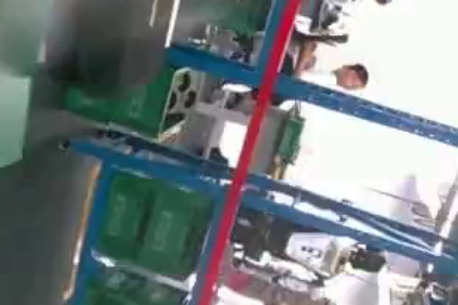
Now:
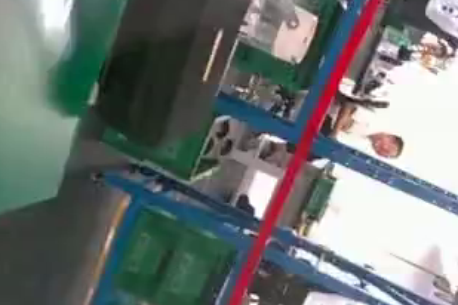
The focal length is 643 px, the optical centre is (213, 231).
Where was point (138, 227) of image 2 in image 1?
[113, 191]
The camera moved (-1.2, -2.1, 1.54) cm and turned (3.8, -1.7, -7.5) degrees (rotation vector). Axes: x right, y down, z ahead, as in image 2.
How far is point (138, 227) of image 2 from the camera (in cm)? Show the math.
Same point in image 1: (113, 191)
Lens distortion: small
With the camera's turn undone = (113, 191) rotated by (-3.8, 1.7, 7.5) degrees = (136, 222)
Parallax in y = 222 - 227 = -5 px, too small to triangulate
Depth by eye ~ 263.4 cm
